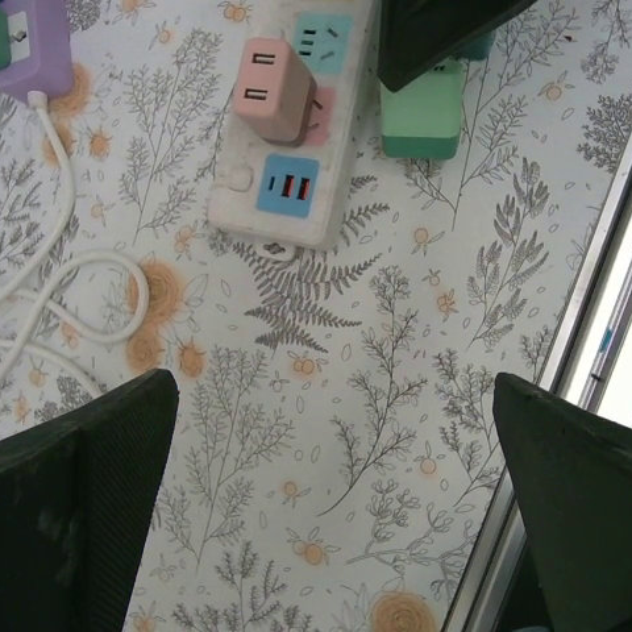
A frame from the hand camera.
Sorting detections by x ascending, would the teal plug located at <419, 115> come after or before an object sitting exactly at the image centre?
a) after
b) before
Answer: a)
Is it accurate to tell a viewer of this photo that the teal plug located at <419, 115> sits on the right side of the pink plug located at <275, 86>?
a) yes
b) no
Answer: a)
